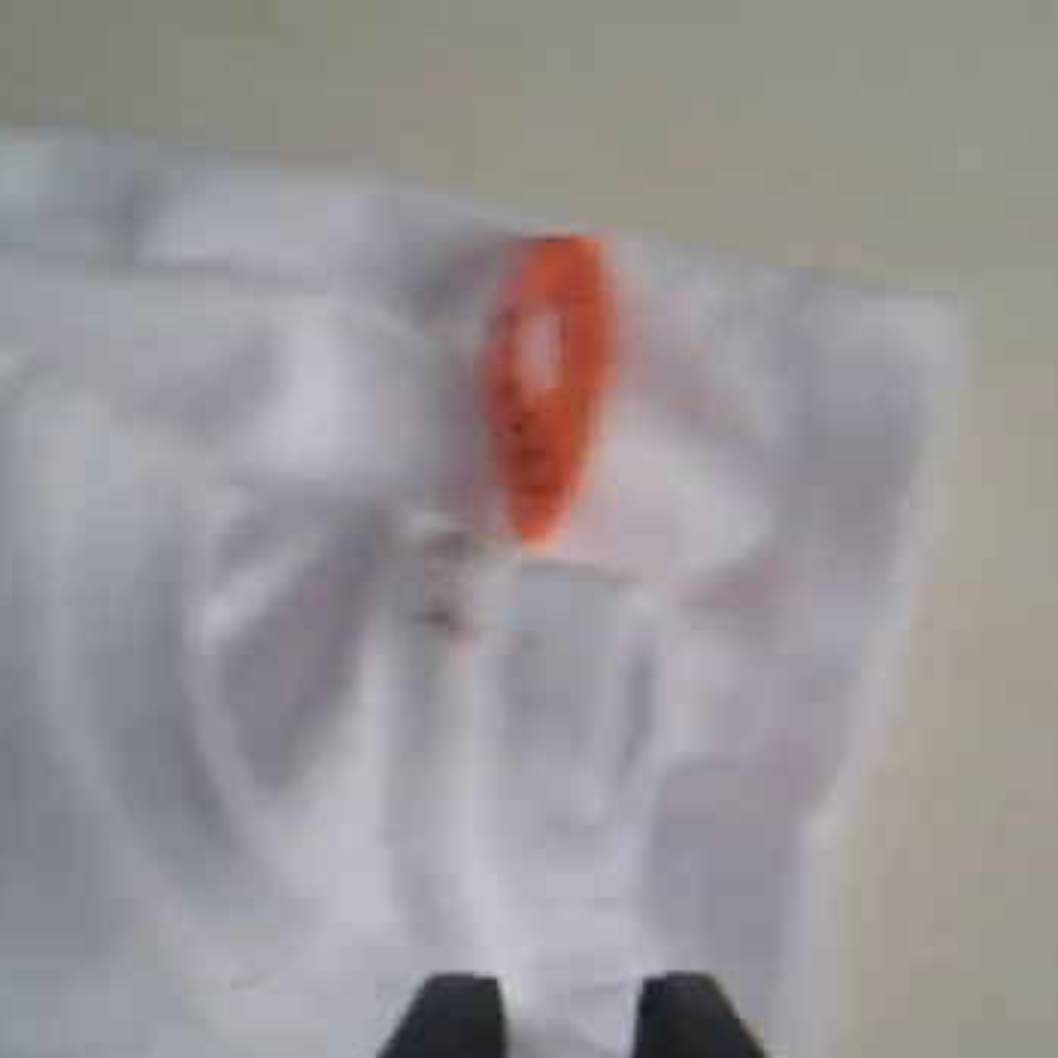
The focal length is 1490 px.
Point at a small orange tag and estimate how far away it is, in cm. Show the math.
Location: (553, 334)
Edge pixels: (523, 540), (566, 237)
Apparent size = sqrt((566 - 523)**2 + (540 - 237)**2) = 306 px
Actual size ~ 4.5 cm
Depth = focal length * actual size / apparent size = 1490 * 4.5 / 306 = 21.9 cm
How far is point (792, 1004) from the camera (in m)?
0.210
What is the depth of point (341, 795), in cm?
20.1
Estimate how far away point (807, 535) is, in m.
0.219
